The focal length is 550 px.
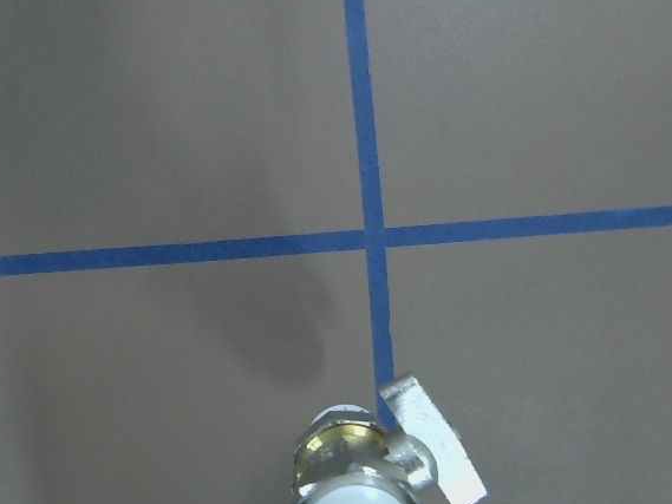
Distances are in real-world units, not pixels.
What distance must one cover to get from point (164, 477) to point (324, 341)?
11.0 cm

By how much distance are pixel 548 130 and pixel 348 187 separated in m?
0.105

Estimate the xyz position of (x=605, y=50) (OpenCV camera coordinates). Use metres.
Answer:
(0.135, -0.101, 0.279)

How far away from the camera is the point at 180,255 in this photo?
10.95 inches

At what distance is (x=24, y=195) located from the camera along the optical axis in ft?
0.901

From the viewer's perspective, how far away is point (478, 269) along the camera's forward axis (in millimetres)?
282

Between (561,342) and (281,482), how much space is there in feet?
0.531

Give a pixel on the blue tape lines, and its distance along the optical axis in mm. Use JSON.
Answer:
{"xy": [364, 111], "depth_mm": 277}

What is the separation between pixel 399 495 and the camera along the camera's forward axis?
0.577 feet

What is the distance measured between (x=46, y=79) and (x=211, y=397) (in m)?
0.182

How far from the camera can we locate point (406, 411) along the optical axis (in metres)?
0.202

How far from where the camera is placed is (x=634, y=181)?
0.926ft

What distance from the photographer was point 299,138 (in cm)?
27.7

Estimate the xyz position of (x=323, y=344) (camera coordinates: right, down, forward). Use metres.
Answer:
(-0.007, 0.047, 0.282)

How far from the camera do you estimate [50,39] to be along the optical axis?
0.272 m
